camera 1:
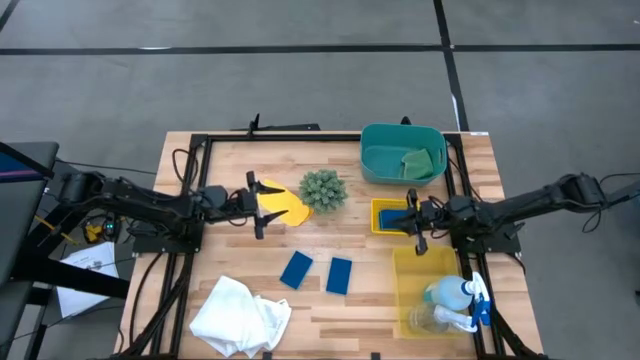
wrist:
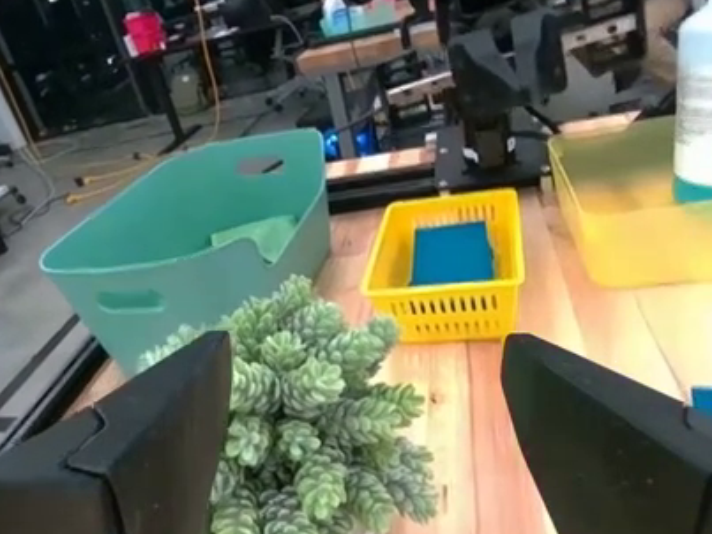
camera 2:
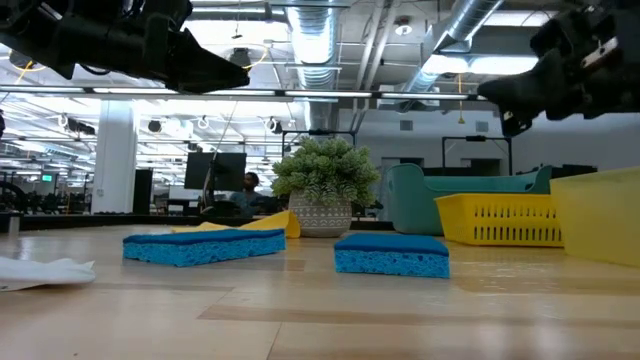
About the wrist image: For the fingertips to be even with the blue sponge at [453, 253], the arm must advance 355 mm.
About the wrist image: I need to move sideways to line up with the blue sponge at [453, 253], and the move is 98 mm to the right.
